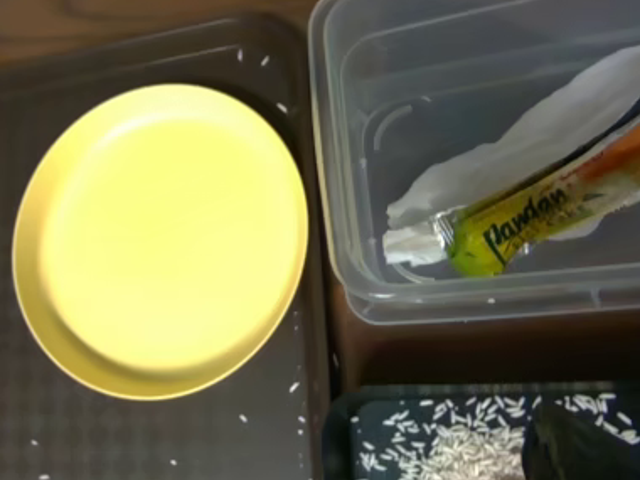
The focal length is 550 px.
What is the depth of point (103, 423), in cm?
32.2
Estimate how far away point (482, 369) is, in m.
0.274
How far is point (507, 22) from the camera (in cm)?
25.3
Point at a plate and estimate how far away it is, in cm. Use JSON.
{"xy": [160, 234], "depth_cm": 33.3}
